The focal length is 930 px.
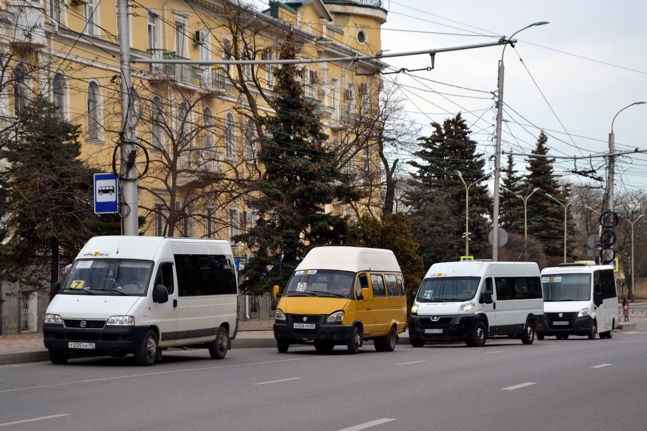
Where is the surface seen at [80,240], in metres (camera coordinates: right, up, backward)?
(-6.54, -0.67, -25.11)

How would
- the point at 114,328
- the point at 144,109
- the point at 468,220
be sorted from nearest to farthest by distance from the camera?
the point at 114,328 < the point at 144,109 < the point at 468,220

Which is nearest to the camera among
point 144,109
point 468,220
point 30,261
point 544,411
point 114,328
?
point 544,411

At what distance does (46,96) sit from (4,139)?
431cm

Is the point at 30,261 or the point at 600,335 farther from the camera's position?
the point at 600,335

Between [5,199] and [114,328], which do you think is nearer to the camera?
[114,328]

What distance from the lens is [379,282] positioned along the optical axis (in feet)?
80.0

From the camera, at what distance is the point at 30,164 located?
24219mm

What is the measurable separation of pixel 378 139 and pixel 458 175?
1066 inches

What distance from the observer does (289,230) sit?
1389 inches

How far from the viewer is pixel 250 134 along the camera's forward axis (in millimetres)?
37312

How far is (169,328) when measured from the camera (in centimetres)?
1830

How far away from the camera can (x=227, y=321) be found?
20.7 m

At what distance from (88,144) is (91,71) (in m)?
3.11

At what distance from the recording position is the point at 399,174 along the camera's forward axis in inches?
2192

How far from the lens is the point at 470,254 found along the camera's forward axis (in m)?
69.9

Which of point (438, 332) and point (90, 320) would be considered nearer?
point (90, 320)

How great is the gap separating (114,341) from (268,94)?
36.2 meters

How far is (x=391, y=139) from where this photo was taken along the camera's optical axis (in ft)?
147

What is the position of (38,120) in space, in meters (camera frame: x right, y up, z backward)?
(-7.29, 2.42, -23.84)

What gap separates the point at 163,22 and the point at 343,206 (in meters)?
19.4

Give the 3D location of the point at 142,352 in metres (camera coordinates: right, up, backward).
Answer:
(-3.36, -2.55, -17.31)

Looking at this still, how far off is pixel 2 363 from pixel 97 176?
4.88 m
